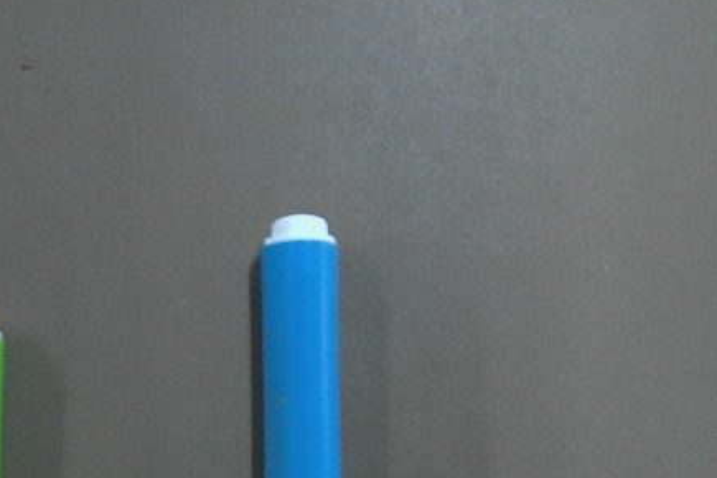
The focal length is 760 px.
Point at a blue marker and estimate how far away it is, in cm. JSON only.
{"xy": [299, 262], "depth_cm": 15.3}
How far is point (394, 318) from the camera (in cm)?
16.6
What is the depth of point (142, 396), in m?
0.163
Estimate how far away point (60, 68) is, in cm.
16.9
